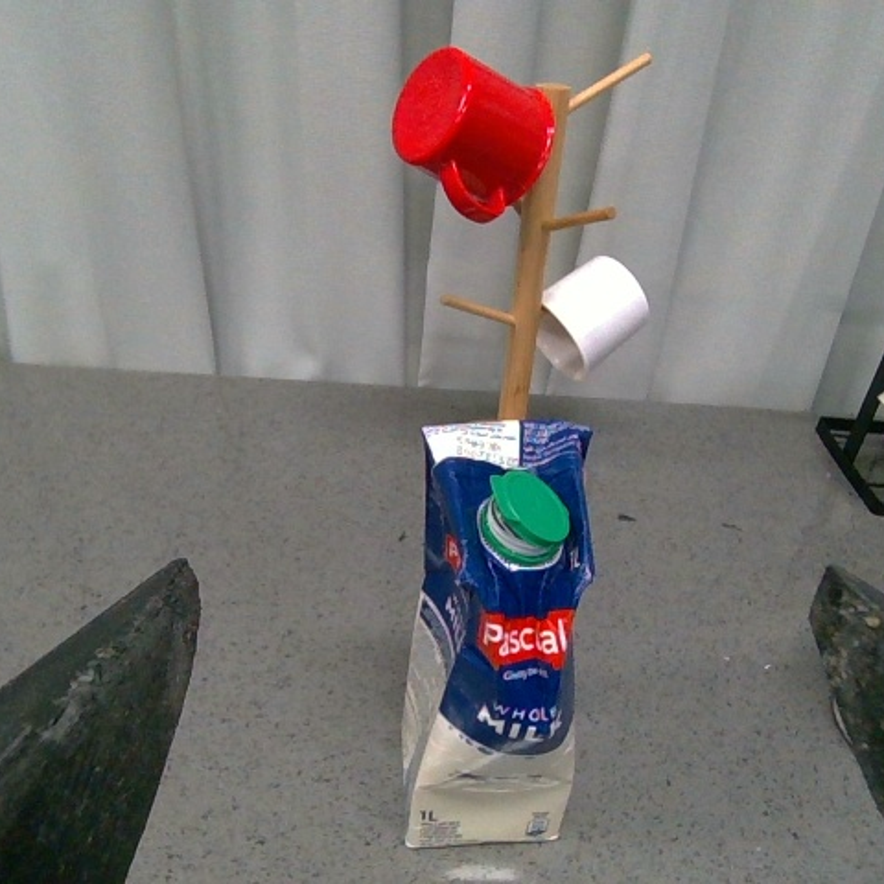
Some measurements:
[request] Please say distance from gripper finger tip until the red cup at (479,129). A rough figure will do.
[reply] 360 mm
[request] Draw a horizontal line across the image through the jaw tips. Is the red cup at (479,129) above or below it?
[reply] above
